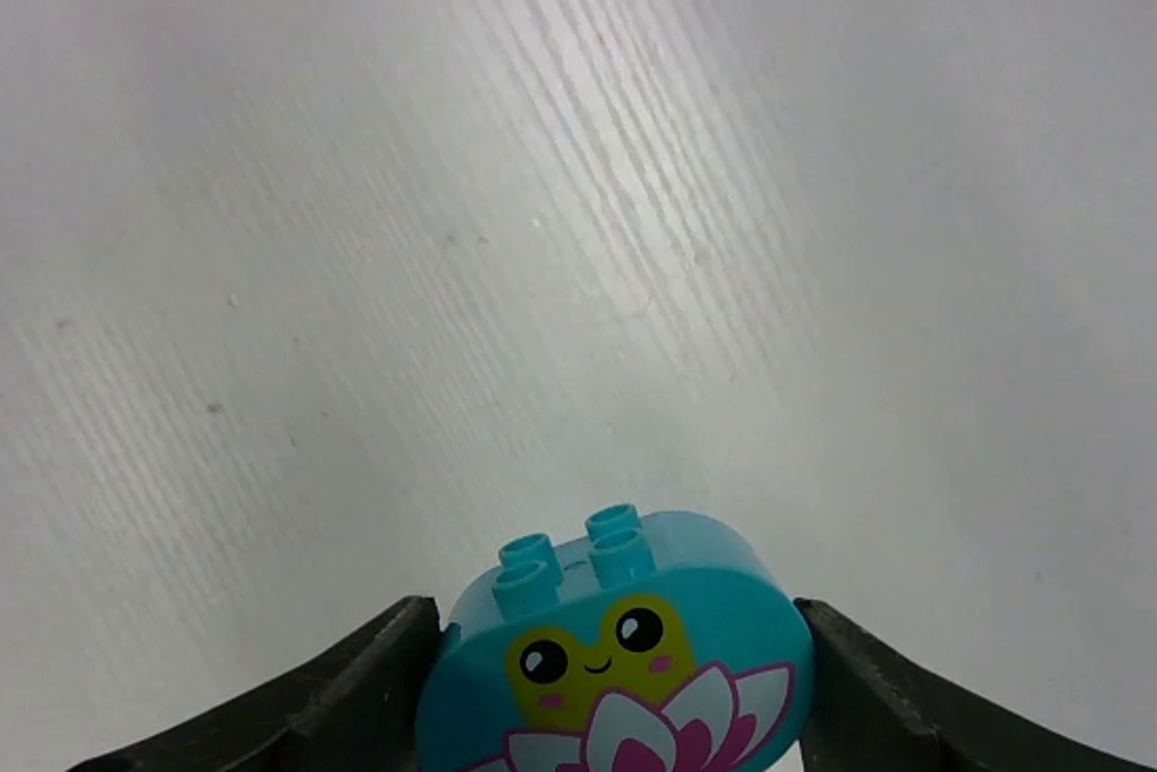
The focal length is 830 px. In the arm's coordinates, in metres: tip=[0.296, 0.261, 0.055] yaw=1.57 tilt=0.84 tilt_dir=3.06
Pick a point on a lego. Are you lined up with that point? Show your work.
Lego: pixel (625, 667)
Where the gripper would land if lowered vertically: (611, 617)
Offset right in the image ≈ 0.000 m
Offset up in the image ≈ -0.003 m
Image right, in the arm's axes = (cos(yaw), sin(yaw)) = (cos(1.57), sin(1.57)) = (0.001, 1.000)
Image up, in the arm's axes = (-sin(yaw), cos(yaw)) = (-1.000, 0.001)
Move = offset right · image right + offset up · image up = 0.000 · (0.001, 1.000) + (-0.003) · (-1.000, 0.001) = (0.003, 0.000) m
Target = tip + move = (0.296, 0.261) + (0.003, 0.000) = (0.299, 0.261) m
Distance to move = √(0.003² + 0.000²) = 0.003 m
Lined up (within 0.02 m)? 0.003 < 0.02, so yes
